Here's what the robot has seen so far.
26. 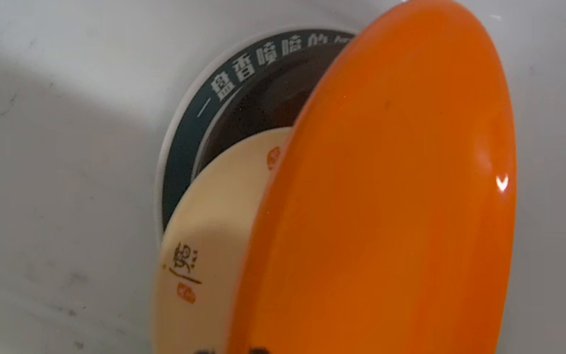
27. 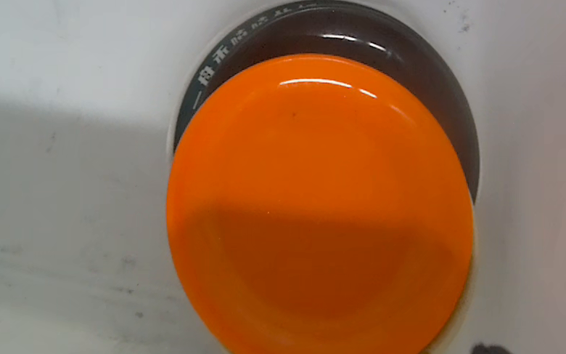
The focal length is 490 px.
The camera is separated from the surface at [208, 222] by ten inches.
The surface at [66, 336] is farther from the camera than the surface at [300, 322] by two inches.
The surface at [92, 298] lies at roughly eleven inches from the camera.
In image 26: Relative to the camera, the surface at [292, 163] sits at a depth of three inches.
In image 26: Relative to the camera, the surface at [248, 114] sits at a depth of ten inches.
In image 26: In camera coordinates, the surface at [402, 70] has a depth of five inches.
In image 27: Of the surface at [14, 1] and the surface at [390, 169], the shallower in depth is the surface at [390, 169].
